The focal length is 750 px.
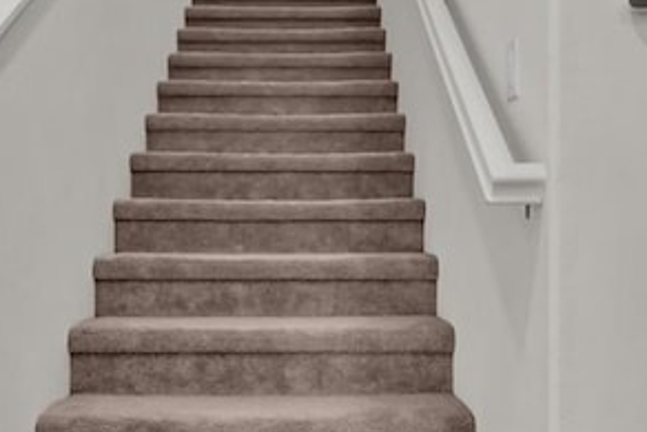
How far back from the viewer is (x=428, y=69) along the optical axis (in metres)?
2.31

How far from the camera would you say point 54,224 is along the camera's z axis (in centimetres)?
183

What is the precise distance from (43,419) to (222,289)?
64 centimetres

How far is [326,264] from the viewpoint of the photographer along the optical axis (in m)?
2.12

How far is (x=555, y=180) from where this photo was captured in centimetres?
123

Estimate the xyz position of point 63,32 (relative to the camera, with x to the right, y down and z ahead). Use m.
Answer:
(-0.65, -0.45, 1.90)

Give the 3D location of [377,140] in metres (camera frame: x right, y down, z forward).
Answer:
(0.20, -0.27, 2.79)

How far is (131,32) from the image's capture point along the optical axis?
103 inches

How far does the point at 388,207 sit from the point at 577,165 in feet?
3.81

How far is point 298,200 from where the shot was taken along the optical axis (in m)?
2.55

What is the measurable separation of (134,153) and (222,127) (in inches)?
14.4

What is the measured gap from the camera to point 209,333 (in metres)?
1.87

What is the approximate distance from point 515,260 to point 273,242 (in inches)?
43.6

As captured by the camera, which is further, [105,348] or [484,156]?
[105,348]

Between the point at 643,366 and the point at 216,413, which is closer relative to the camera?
the point at 643,366

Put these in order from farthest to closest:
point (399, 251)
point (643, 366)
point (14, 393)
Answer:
point (399, 251), point (14, 393), point (643, 366)

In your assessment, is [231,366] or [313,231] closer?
[231,366]

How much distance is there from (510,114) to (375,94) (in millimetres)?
1605

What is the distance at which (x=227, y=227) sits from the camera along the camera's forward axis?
2.39m

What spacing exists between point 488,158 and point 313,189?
1.35m

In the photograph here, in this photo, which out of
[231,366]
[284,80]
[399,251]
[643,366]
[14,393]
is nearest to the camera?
[643,366]

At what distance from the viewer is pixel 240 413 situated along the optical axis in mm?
1692

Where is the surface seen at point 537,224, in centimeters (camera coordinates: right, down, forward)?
(36, 2, 129)
